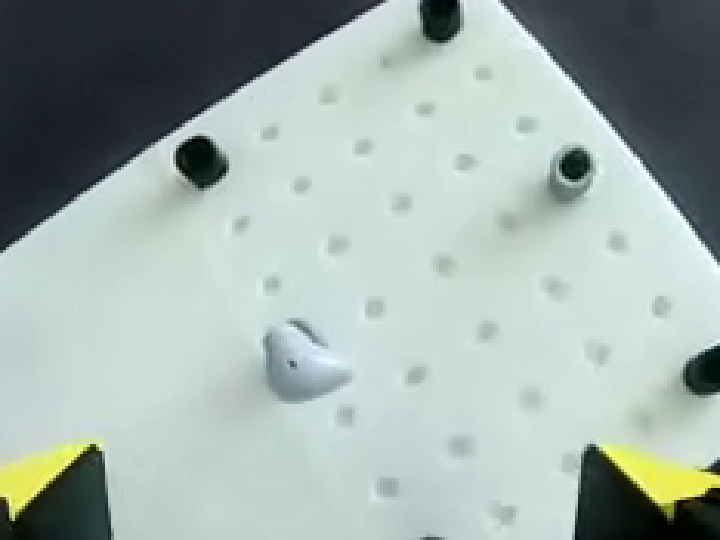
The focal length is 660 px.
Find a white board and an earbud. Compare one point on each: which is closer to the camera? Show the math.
White board: pixel (480, 266), depth ≈ 16.3 cm
Earbud: pixel (304, 365), depth ≈ 12.8 cm
Depths: 12.8 < 16.3
Answer: earbud
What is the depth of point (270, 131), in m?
0.188
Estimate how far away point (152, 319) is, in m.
0.174
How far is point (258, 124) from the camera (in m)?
0.190
